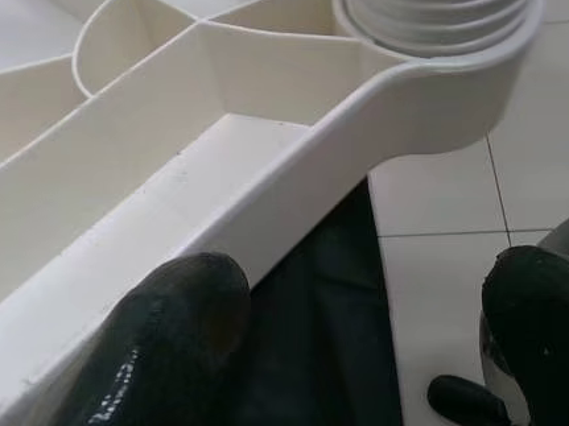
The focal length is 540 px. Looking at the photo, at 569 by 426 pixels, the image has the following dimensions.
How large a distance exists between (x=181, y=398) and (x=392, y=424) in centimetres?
9.3

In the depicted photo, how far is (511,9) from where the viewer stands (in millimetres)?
128

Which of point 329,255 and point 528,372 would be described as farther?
point 329,255

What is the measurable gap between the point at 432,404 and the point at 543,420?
77.4cm

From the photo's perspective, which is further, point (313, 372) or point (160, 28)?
point (160, 28)

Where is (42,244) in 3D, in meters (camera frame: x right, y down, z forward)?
(-0.064, 0.009, 0.145)

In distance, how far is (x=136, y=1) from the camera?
7.27 inches

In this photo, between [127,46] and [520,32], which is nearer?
[520,32]

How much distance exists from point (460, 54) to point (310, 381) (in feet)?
0.30

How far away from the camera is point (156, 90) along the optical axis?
155 mm

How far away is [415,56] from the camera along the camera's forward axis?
5.29 inches

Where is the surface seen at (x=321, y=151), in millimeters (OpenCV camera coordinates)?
(9, -15, 128)

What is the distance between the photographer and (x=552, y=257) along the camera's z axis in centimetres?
8.2

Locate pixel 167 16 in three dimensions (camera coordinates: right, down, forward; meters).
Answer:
(-0.037, -0.063, 0.178)

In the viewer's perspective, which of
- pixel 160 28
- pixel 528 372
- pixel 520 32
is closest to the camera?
pixel 528 372

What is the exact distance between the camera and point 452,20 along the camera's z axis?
126 mm

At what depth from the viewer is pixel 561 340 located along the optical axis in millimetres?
70

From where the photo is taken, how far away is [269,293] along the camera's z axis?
5.87 inches

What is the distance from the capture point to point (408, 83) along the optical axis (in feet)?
0.45

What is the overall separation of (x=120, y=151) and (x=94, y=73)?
3.5cm

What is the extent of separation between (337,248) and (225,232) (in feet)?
0.18

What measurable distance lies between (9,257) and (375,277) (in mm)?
101

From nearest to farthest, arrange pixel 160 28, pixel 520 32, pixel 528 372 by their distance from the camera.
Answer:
1. pixel 528 372
2. pixel 520 32
3. pixel 160 28
